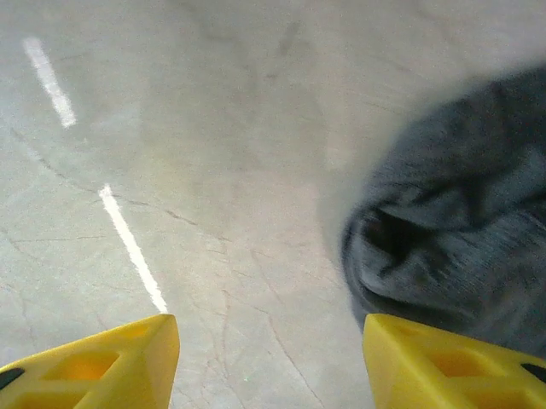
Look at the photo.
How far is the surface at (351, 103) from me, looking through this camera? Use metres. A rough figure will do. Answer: About 0.11 m
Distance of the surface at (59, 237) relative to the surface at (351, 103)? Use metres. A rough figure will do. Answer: About 0.11 m
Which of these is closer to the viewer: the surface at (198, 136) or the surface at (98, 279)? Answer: The surface at (198, 136)
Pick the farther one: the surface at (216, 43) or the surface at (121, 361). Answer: The surface at (216, 43)
